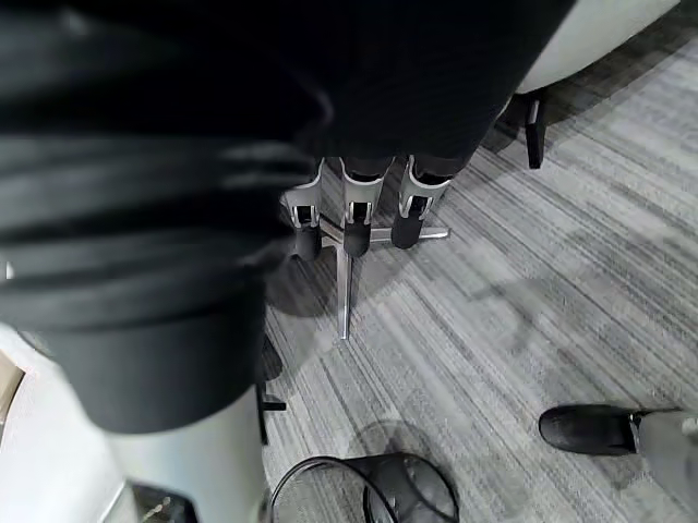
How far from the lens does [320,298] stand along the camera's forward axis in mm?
874

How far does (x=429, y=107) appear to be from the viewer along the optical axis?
0.063 meters

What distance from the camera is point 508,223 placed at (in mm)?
640

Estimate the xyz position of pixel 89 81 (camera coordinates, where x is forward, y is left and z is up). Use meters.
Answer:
(0.037, 0.028, 0.022)

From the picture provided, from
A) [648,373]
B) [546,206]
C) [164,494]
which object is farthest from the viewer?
[546,206]

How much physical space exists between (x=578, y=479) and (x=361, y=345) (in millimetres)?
432

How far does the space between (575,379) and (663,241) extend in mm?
254

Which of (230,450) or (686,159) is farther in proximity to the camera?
(686,159)

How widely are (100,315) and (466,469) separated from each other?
2.193 feet

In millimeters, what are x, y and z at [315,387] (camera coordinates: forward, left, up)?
(810, 57, -278)

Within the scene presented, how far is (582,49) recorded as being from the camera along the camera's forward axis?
1.377 ft

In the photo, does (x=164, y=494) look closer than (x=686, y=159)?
Yes

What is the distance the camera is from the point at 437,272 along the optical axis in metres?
0.694

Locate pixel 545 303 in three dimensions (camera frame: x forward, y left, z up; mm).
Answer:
(570, -357, -51)

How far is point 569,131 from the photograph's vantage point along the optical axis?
62.3 cm

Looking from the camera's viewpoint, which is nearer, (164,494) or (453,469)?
(164,494)

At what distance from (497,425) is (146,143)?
0.656 meters

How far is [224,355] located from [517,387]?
620mm

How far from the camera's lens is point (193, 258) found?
0.052m

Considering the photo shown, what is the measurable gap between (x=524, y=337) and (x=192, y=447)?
62.3cm

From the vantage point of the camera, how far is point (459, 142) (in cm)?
7.6

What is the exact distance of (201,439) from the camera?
6.5 centimetres

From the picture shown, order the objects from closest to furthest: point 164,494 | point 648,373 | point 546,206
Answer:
point 164,494 < point 648,373 < point 546,206
